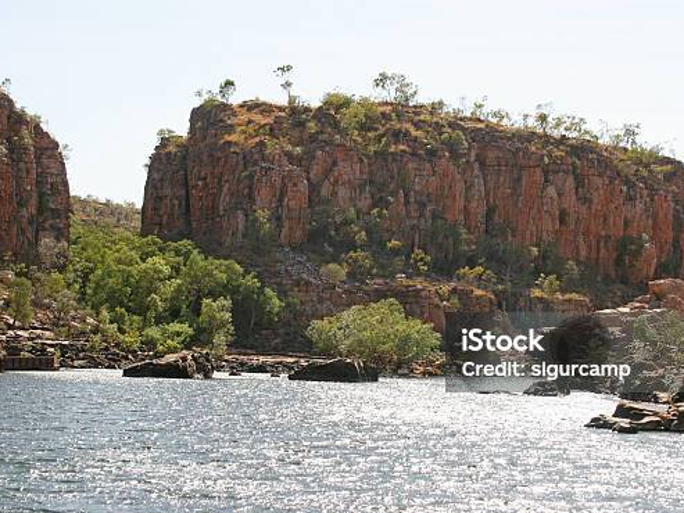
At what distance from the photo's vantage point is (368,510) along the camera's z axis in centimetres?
3816

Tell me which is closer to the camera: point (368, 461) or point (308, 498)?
point (308, 498)

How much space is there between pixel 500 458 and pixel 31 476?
23.8m

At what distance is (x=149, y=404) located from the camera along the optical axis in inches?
3118

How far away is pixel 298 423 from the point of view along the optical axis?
227ft

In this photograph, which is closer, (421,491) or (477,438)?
(421,491)

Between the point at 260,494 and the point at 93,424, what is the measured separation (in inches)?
963

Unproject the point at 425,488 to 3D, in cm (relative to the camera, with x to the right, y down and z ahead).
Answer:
(343, 957, 4348)

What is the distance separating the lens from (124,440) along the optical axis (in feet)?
183

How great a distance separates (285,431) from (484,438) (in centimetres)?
1213

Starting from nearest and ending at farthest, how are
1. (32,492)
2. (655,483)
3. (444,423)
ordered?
1. (32,492)
2. (655,483)
3. (444,423)

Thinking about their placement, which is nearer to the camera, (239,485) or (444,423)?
(239,485)

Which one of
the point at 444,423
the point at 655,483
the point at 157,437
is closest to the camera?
the point at 655,483

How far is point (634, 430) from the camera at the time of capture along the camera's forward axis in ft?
231

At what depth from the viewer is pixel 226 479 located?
145 ft

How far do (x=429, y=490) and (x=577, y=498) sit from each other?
5975 millimetres

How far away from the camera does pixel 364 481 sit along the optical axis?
44728mm

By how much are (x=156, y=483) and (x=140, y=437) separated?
614 inches

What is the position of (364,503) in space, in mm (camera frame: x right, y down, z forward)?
(830, 9246, 39479)

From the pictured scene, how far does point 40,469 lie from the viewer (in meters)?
44.2

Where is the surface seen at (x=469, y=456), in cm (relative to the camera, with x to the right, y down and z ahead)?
(660, 1037, 5458)

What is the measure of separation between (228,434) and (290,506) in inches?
916

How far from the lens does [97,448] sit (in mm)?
52123
